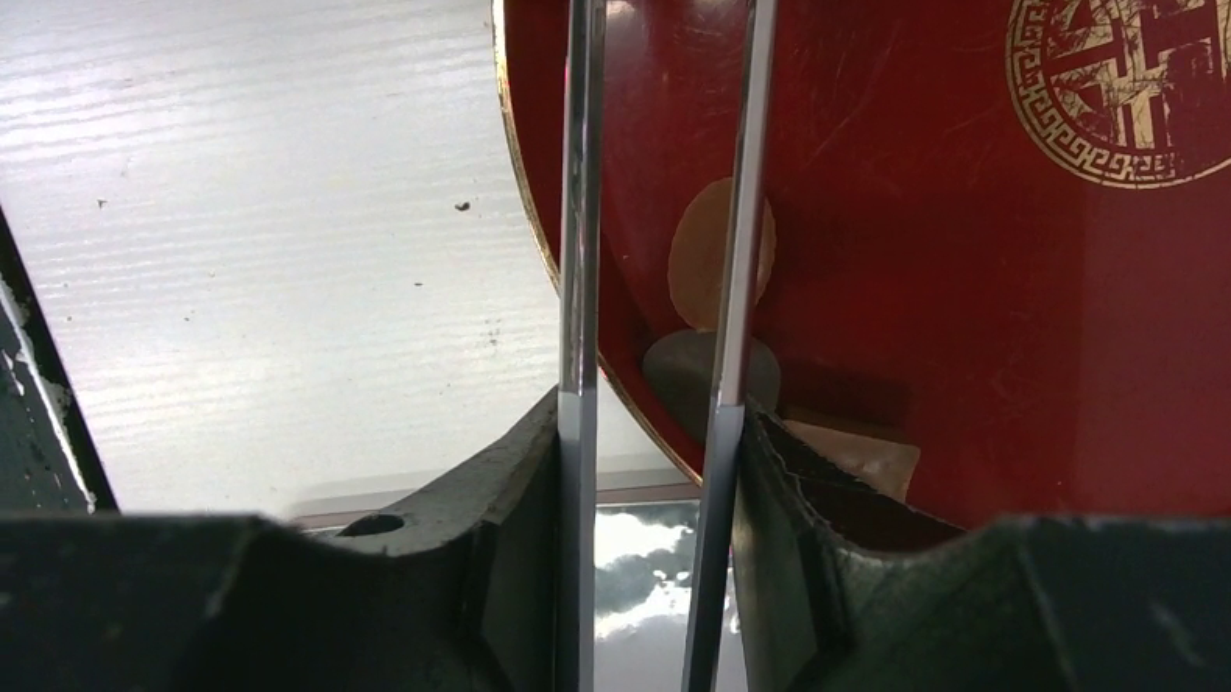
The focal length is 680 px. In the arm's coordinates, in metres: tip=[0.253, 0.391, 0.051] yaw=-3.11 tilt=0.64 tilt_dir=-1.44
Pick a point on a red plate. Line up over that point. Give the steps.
Red plate: at (1043, 298)
Going straight down, the gripper lands at: (657, 366)
Offset right in the picture: about 0.099 m
Offset up in the picture: about 0.016 m
Picture right, in the arm's axes = (cos(yaw), sin(yaw)) = (cos(-3.11), sin(-3.11)) = (-1.000, -0.032)
Picture up, in the arm's axes = (-sin(yaw), cos(yaw)) = (0.032, -1.000)
Move = offset right * picture right + offset up * picture up = 0.099 * (-1.000, -0.032) + 0.016 * (0.032, -1.000) = (-0.098, -0.019) m
Goal = tip + move = (0.253, 0.391) + (-0.098, -0.019) = (0.155, 0.372) m
Length of the move = sqrt((-0.098)^2 + (-0.019)^2) = 0.100 m
Already lined up (within 0.02 m)? 0.100 >= 0.02, so no
